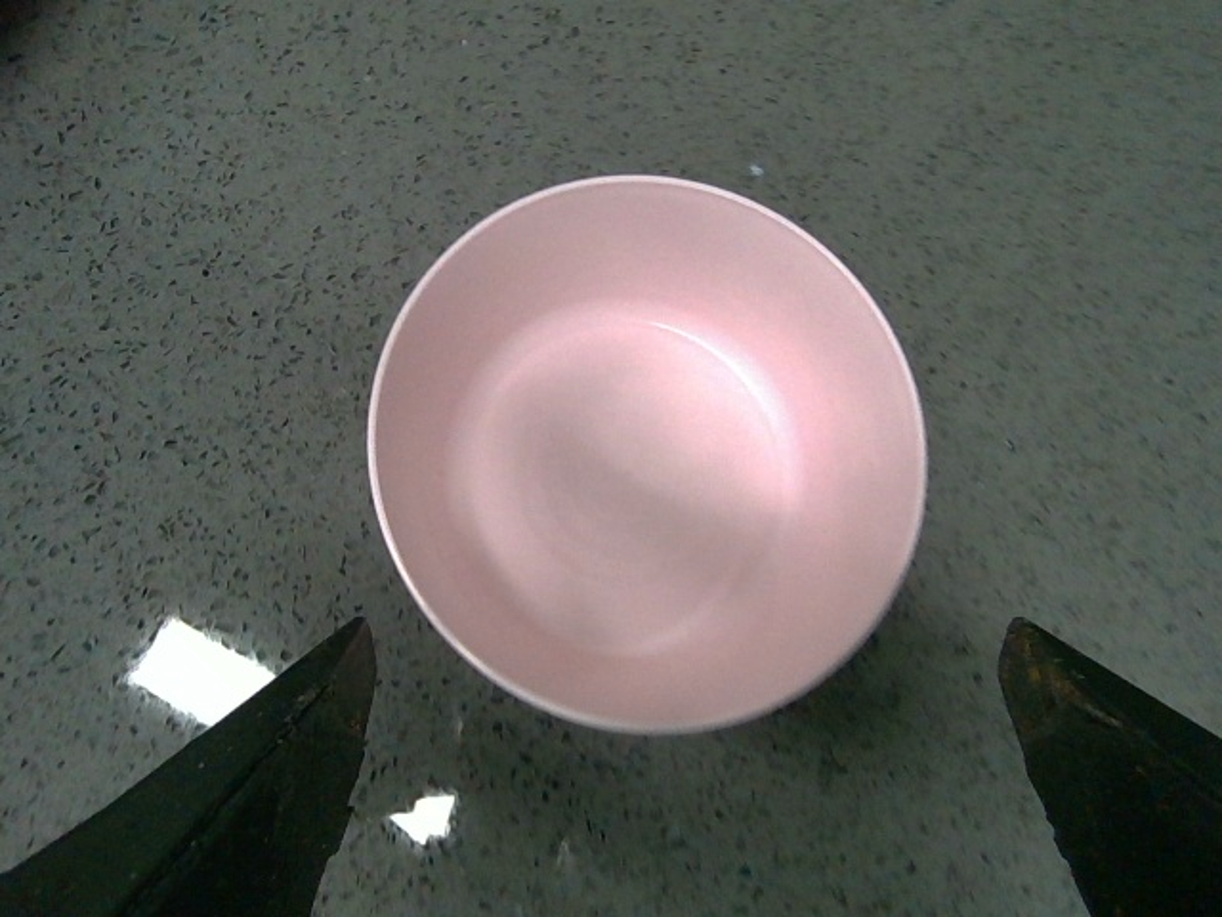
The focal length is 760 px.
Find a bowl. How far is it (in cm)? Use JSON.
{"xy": [646, 434], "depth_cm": 20.6}
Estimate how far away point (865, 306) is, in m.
0.18
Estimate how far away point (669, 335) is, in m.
0.21
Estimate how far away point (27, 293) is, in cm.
19.2
